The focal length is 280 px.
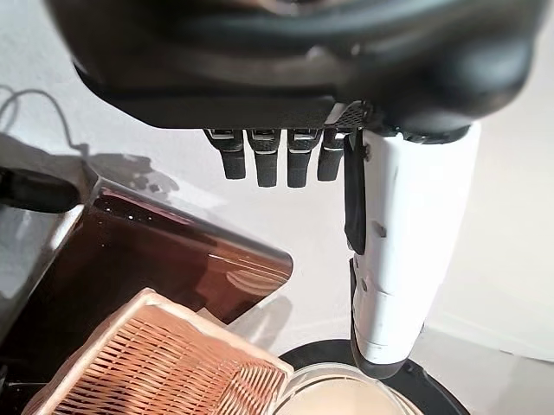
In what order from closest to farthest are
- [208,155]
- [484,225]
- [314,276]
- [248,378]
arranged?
[248,378] → [208,155] → [314,276] → [484,225]

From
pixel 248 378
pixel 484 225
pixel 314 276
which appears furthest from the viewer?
pixel 484 225

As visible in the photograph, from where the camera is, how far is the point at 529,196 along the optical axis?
1.373m

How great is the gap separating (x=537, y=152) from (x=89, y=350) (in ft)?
5.919

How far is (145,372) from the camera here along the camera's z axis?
328 millimetres

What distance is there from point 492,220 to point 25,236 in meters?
1.691

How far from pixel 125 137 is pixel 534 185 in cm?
174.8

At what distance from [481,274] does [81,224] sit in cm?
163.3

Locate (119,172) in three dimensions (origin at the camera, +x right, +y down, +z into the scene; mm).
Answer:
(-342, -62, 581)

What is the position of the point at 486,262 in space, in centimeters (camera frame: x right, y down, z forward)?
(98.9, 29.4, 136.0)

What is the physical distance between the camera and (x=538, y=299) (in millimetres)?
1520

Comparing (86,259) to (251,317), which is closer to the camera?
(86,259)

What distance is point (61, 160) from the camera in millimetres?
513

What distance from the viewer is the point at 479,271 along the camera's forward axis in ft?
4.503

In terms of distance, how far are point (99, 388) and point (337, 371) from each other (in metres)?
0.338

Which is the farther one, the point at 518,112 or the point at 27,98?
the point at 518,112

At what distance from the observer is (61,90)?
1.669 ft

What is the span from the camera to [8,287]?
1.591ft

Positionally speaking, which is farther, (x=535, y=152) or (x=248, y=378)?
(x=535, y=152)

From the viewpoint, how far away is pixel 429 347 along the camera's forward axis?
1320 mm

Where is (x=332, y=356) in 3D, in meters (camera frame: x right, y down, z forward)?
(0.094, 0.301, 0.543)

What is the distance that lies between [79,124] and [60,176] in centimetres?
10.6

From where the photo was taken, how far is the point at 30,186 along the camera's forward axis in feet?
1.498
